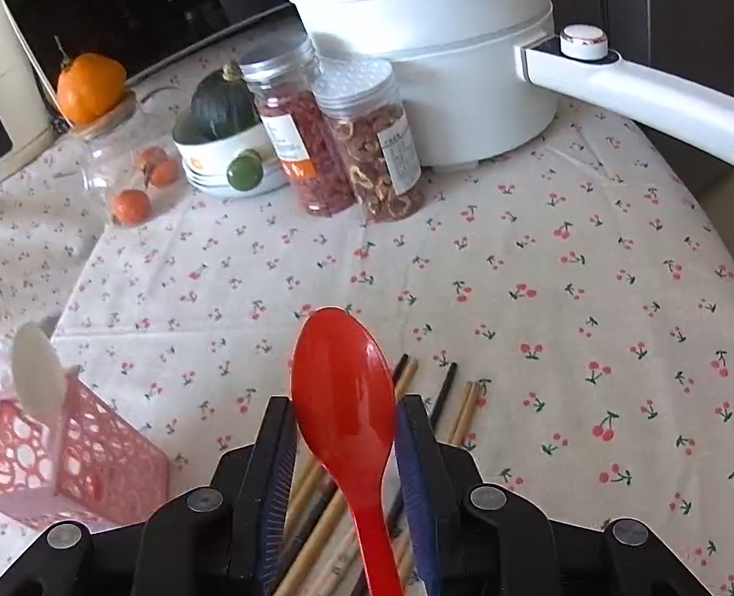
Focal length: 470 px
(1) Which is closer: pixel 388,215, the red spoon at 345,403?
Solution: the red spoon at 345,403
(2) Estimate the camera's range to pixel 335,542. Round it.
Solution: 22 centimeters
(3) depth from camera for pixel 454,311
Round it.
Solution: 30 centimeters
